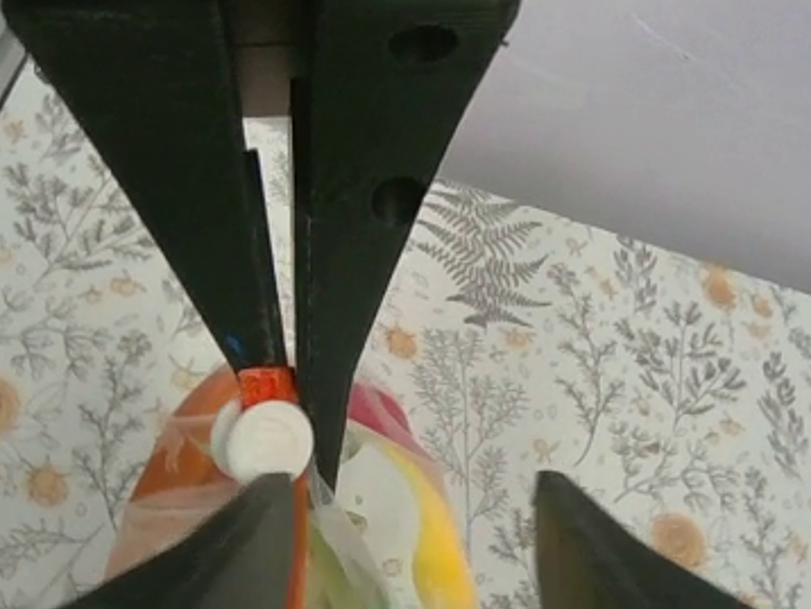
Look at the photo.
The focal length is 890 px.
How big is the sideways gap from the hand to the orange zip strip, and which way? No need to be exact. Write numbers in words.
one inch to the left
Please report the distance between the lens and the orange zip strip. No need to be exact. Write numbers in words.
six inches
